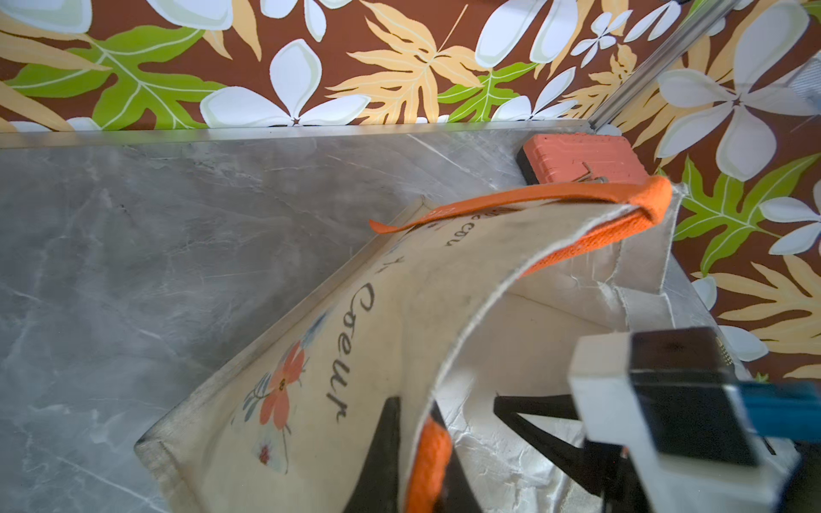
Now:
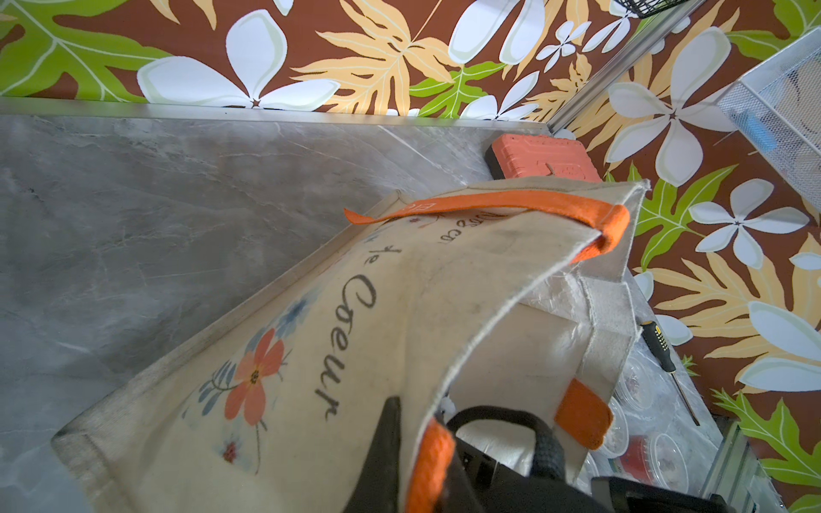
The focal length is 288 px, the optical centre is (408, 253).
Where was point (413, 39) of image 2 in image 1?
[439, 49]
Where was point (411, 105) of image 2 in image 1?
[440, 112]
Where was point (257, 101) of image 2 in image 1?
[297, 120]
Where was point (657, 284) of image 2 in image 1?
[721, 290]
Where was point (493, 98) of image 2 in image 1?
[525, 98]
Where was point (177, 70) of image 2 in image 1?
[231, 98]
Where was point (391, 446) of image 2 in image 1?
on the gripper
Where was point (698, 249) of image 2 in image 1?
[772, 251]
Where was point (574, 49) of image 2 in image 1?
[614, 40]
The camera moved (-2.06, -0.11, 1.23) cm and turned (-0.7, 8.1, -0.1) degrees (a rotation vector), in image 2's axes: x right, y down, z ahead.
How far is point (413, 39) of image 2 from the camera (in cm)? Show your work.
In image 1: (439, 49)
Lens distortion: small, but non-square pixels can throw off triangulation
Depth by eye: about 40.4 cm
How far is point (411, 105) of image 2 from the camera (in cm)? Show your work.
In image 1: (440, 112)
Lens distortion: small, but non-square pixels can throw off triangulation
Depth by eye: about 51.8 cm
